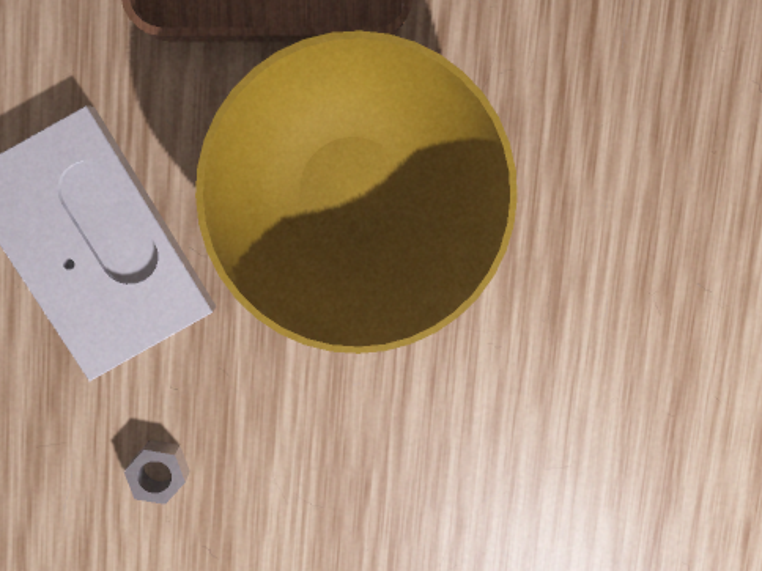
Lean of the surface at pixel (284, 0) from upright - 90°
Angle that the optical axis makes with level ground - 79°
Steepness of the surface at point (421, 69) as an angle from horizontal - 74°
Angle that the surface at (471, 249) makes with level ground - 67°
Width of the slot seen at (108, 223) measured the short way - 3 cm
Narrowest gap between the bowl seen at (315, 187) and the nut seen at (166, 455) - 9 cm
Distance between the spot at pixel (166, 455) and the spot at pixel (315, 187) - 15 cm
